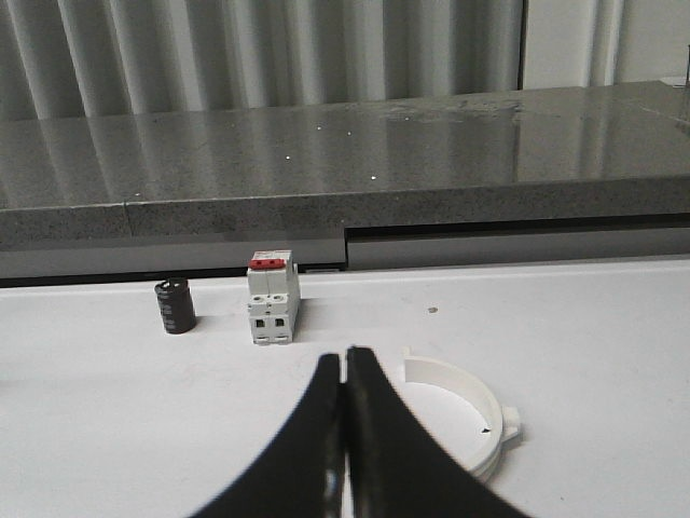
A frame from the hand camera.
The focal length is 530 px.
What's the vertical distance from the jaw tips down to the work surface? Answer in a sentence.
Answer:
To bring its tips level with the work surface, the hand must descend 194 mm.
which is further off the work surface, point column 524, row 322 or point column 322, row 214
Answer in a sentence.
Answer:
The one that's higher is point column 322, row 214.
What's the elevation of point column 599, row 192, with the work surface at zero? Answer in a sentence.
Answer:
Relative to the work surface, the height of point column 599, row 192 is 81 mm.
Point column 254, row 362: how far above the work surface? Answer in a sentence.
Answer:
Relative to the work surface, the height of point column 254, row 362 is 0 mm.
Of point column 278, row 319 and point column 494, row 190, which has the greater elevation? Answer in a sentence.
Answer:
Of point column 278, row 319 and point column 494, row 190, point column 494, row 190 is higher.
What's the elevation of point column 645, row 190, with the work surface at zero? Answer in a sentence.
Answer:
Relative to the work surface, the height of point column 645, row 190 is 81 mm.
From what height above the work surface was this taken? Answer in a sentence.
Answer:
The lens's height over the work surface is 271 mm.
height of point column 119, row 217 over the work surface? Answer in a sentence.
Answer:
Relative to the work surface, the height of point column 119, row 217 is 84 mm.
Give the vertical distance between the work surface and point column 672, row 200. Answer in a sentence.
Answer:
Measured up from the work surface, point column 672, row 200 is at 67 mm.
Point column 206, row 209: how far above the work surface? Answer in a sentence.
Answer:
Point column 206, row 209 is 87 mm above the work surface.
